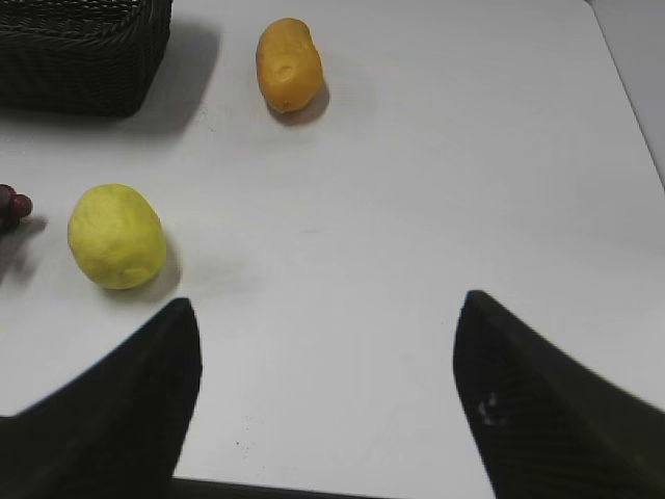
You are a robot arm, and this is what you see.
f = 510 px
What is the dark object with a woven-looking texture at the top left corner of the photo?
A black basket
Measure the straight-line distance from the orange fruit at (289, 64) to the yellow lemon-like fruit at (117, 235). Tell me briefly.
Roughly 22 centimetres.
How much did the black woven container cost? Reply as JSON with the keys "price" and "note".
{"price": null, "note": "The photo doesn't show what it cost, so I can't tell."}
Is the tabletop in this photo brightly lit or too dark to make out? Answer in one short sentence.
The tabletop is brightly lit and easy to make out.
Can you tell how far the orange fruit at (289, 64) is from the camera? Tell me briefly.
46 centimetres.
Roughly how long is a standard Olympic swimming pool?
50 metres
